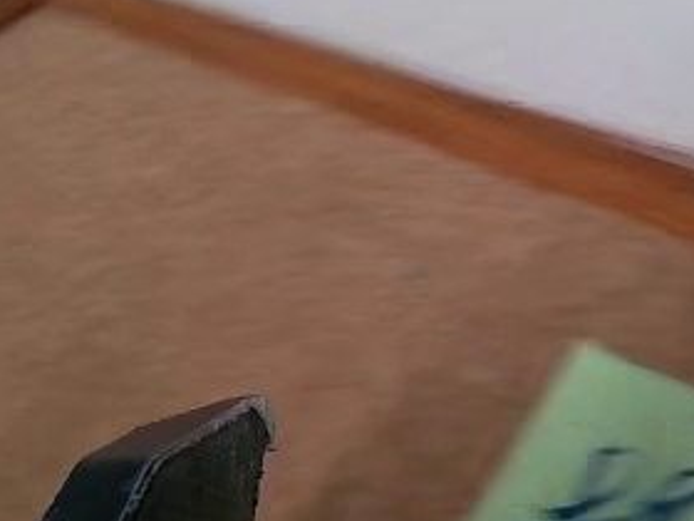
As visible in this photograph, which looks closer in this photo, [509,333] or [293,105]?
[509,333]

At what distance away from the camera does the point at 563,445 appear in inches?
6.31

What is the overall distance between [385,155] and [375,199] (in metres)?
0.016

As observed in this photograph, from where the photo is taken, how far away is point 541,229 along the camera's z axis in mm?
203

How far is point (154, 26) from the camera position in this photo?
0.988 ft

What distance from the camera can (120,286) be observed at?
0.216 m

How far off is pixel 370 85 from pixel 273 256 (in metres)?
0.060

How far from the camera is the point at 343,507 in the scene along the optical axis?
0.163 m

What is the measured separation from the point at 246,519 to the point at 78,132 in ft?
0.617

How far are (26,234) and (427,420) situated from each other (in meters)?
0.114

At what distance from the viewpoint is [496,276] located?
19.5cm

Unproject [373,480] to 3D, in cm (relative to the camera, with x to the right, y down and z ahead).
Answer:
(0.5, 3.8, 16.5)

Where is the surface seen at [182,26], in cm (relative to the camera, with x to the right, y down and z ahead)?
(-4.5, -6.6, 29.7)

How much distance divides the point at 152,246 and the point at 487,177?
0.247ft

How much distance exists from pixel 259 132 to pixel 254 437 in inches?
6.16

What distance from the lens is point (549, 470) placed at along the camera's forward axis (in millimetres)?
158

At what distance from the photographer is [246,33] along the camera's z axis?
0.282 metres

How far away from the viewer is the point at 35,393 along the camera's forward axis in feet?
0.651

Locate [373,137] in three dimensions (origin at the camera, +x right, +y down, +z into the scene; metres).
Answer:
(0.007, -0.028, 0.237)
